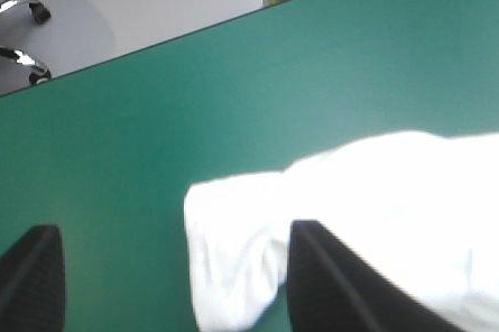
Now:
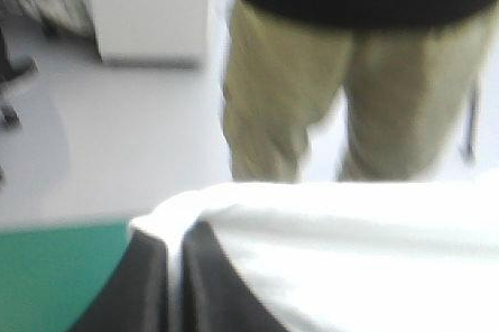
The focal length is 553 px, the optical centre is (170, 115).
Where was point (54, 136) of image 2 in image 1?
[84, 15]
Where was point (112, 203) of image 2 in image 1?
hidden
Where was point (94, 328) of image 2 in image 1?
on the gripper
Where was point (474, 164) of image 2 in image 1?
out of view
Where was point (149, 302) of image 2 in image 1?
on the gripper
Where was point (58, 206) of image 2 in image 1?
hidden
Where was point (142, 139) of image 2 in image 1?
out of view
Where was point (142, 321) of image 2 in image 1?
on the gripper
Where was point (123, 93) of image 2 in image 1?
out of view
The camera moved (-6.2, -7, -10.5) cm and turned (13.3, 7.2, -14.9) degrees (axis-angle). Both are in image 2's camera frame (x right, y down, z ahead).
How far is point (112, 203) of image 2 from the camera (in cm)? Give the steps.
In image 1: hidden, so can't triangulate
Estimated depth ≈ 158.8 cm
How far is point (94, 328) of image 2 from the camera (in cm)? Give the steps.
In image 1: it moves with the camera, so can't triangulate
Estimated depth ≈ 7.7 cm
